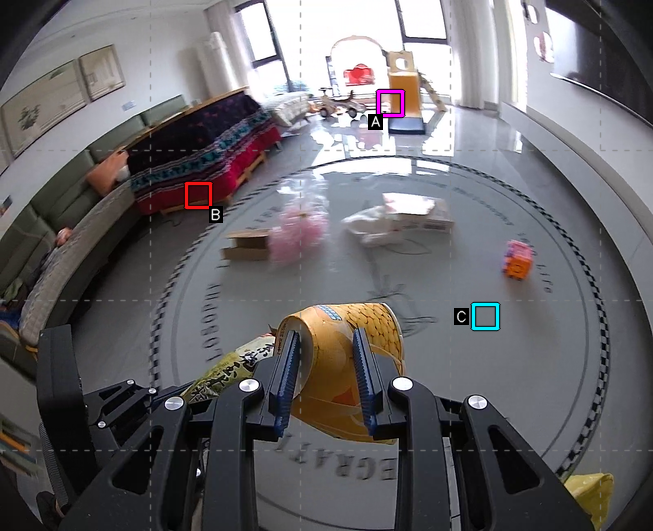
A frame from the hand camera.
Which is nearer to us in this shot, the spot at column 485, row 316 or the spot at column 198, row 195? The spot at column 485, row 316.
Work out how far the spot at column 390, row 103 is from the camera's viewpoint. 6.6 feet.
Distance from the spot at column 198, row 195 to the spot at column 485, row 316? 5.2 feet.
